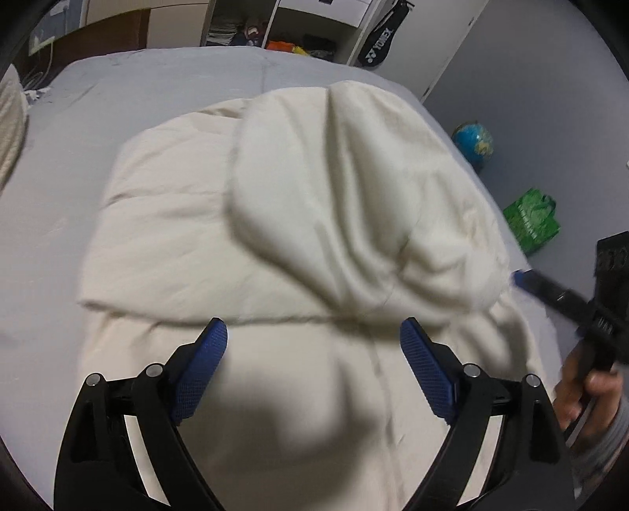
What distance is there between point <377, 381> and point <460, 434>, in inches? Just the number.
5.0
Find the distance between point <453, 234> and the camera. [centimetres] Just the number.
13.5
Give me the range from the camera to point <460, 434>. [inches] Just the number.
1.6
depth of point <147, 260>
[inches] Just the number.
5.4
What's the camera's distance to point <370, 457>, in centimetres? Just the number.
12.2
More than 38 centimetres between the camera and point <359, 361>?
No.
